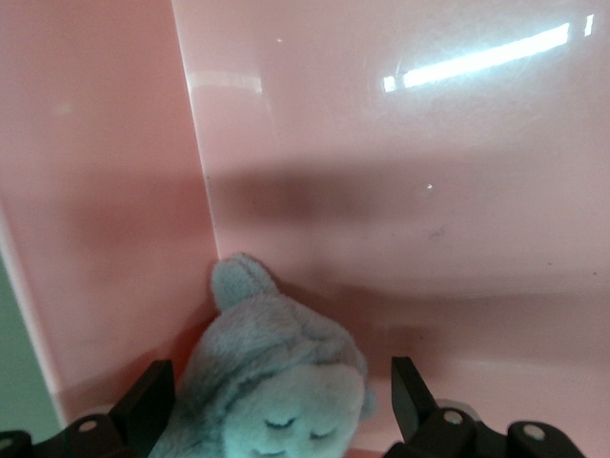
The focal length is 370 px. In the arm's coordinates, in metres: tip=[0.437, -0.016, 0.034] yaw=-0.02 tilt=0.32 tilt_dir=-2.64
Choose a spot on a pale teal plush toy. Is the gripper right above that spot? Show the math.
Pale teal plush toy: at (274, 386)
Going straight down, the gripper lands at: (282, 364)
Error right in the image ≈ 0.006 m (measured in the arm's xy plane; from this camera angle, the point appears left of the landing spot)
Error up in the image ≈ 0.011 m (measured in the arm's xy plane; from this camera angle, the point appears below the landing spot)
Image right, in the arm's axes = (cos(yaw), sin(yaw)) = (cos(-0.02), sin(-0.02)) = (1.000, -0.020)
Image up, in the arm's axes = (-sin(yaw), cos(yaw)) = (0.020, 1.000)
Move = error right × image right + error up × image up = 0.006 × (1.000, -0.020) + 0.011 × (0.020, 1.000) = (0.006, 0.011) m
Target = tip + move = (0.437, -0.016) + (0.006, 0.011) = (0.443, -0.005) m
Distance to move = √(0.006² + 0.011²) = 0.013 m
Lined up (within 0.02 m)? 0.013 < 0.02, so yes
